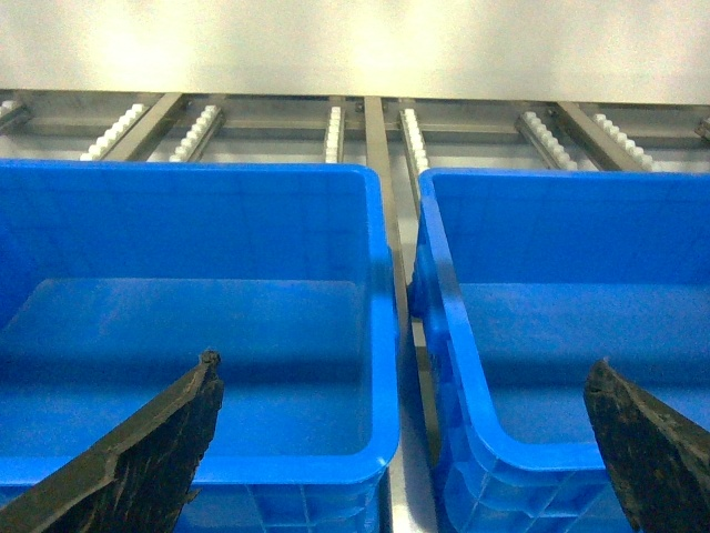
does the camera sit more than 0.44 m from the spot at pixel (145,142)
yes
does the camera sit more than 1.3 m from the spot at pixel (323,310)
no
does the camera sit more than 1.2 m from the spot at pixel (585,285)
no
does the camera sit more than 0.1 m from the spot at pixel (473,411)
yes
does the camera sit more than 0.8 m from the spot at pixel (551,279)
no
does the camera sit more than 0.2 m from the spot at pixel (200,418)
no
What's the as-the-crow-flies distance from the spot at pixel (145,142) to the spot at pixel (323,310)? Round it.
0.58 m
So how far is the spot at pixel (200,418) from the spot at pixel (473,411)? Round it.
0.20 m
